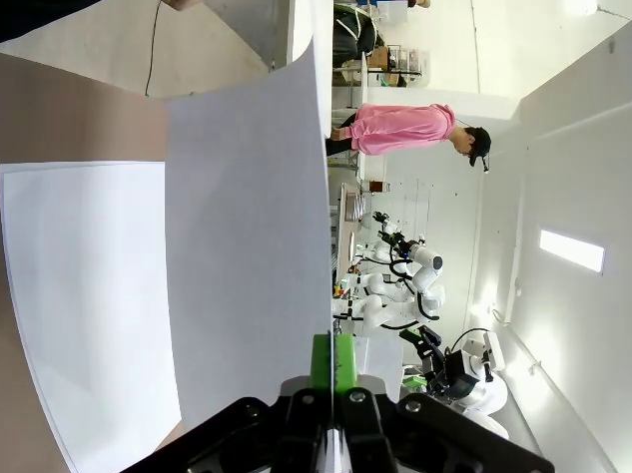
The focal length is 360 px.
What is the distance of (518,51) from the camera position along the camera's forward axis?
397.7cm

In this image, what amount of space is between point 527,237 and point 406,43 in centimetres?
311.4

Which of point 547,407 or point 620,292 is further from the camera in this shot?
point 547,407

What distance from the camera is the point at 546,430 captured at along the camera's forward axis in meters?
2.364

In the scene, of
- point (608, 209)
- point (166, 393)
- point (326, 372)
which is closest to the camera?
point (326, 372)

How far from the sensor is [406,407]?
0.299 ft

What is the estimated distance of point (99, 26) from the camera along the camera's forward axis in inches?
42.95

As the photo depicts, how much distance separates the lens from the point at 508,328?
356.5cm

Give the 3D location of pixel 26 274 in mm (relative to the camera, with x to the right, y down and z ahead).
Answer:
(-189, 24, 180)

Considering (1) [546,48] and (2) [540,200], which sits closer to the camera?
(2) [540,200]

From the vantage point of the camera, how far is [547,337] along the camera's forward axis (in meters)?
2.705

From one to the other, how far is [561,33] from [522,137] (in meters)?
2.153

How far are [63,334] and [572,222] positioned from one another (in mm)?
3202

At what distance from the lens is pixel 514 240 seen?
360.3 centimetres

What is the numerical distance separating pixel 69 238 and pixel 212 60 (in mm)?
2206

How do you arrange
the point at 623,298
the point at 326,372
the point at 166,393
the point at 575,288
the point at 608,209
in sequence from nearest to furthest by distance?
the point at 326,372
the point at 166,393
the point at 623,298
the point at 608,209
the point at 575,288

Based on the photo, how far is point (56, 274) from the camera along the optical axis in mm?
208

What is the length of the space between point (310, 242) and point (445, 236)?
16.605 feet

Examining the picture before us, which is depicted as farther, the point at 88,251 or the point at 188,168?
the point at 88,251

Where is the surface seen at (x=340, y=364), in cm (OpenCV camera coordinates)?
(0.8, 4.3, 11.6)

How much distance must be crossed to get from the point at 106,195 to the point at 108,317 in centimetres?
10.3

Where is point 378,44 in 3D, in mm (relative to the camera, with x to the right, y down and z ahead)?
(716, -2185, 3662)

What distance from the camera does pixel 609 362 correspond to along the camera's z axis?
5.749 feet
